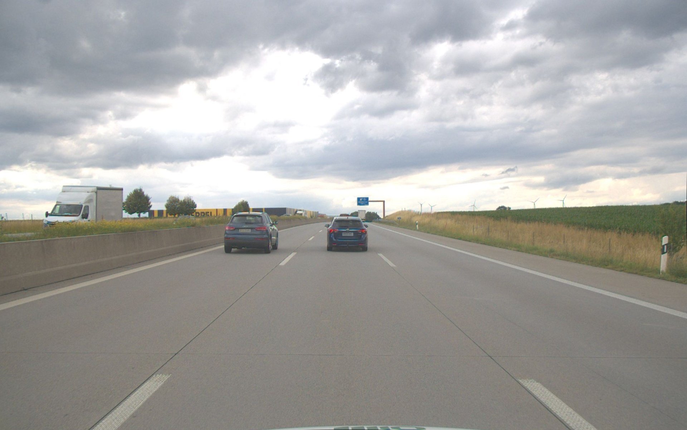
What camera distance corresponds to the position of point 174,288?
460 inches

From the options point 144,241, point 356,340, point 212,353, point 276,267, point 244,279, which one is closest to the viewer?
point 212,353

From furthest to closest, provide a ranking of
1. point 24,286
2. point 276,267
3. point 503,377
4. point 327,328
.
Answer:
point 276,267 → point 24,286 → point 327,328 → point 503,377

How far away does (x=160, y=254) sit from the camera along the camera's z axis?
20.0 meters

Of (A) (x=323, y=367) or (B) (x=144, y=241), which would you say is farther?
(B) (x=144, y=241)

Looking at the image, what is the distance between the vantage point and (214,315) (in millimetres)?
8774

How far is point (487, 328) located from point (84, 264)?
409 inches

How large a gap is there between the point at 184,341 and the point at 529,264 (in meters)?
14.2

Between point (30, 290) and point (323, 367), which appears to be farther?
point (30, 290)

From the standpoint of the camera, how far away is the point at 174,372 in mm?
5615

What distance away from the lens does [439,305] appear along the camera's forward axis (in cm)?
996

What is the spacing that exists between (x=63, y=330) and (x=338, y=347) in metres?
3.72

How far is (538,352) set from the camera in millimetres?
6644

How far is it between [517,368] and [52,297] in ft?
27.4

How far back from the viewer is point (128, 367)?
5.73 m

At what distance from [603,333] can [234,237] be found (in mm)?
14502

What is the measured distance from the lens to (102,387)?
513cm

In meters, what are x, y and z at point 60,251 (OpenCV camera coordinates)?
(-6.51, 0.84, 13.02)

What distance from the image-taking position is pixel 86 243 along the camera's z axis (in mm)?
14454

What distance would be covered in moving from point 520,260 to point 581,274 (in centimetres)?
481

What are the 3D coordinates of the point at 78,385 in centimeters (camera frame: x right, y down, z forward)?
(-241, 147, 515)

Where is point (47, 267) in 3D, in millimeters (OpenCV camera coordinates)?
(-6451, 1142, 12351)

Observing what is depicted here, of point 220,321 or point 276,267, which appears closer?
point 220,321
